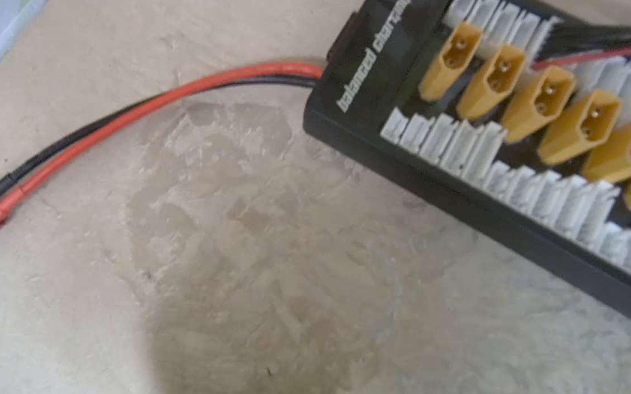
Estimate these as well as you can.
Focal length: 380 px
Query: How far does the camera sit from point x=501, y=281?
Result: 140 millimetres.
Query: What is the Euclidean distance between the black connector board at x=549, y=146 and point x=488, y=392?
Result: 74 millimetres.
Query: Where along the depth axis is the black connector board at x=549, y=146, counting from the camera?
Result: 134 millimetres.
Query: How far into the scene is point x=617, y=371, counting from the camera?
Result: 137 millimetres.
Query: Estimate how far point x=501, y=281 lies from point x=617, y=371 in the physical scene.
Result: 41 millimetres.
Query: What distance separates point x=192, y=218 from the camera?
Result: 132 millimetres.
